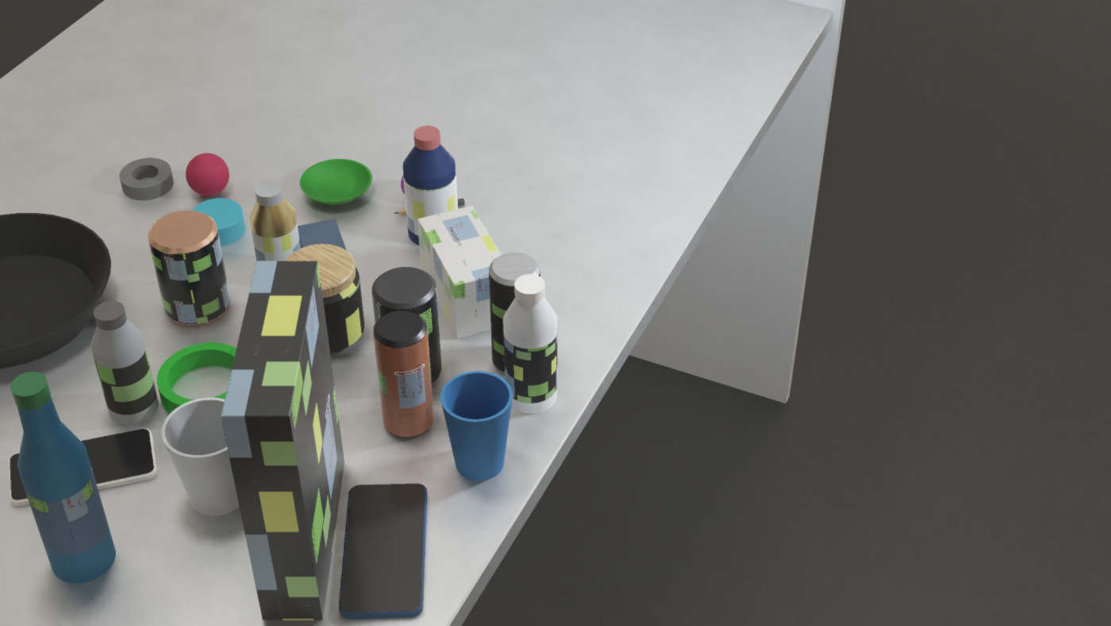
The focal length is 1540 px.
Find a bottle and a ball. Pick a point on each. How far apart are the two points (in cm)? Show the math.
Bottle: at (123, 365), depth ≈ 154.2 cm
Ball: at (207, 174), depth ≈ 185.2 cm
Gap in the image plane ≈ 22.0 cm
Depth gap = 185.2 - 154.2 = 31.0 cm
Distance = √(gap in the image plane² + depth gap²) = √(22.0² + 31.0²) = 38.0 cm
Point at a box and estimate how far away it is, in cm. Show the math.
Position in the image: (459, 267)
Edges: (447, 211), (480, 332)
Apparent size = √((480 - 447)² + (332 - 211)²) = 125 px
Real size ≈ 14.4 cm
Depth = focal length · real size / apparent size = 1540 · 14.4 / 125 = 177.4 cm
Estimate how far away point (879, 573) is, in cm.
245.4
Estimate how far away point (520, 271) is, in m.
1.573
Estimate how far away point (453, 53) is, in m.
2.131
